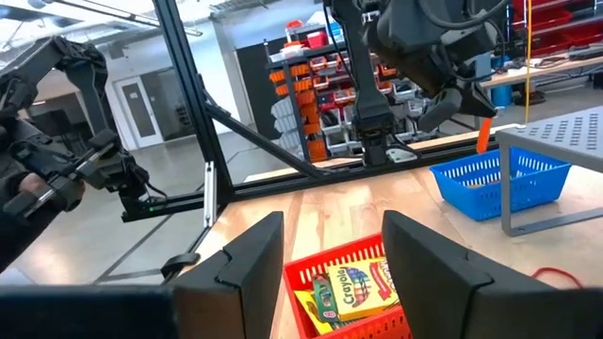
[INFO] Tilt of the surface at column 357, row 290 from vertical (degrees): 88 deg
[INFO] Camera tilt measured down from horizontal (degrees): 19 deg
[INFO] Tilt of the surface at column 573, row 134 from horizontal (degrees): 2 deg
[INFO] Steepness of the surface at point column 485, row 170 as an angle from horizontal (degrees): 74 deg
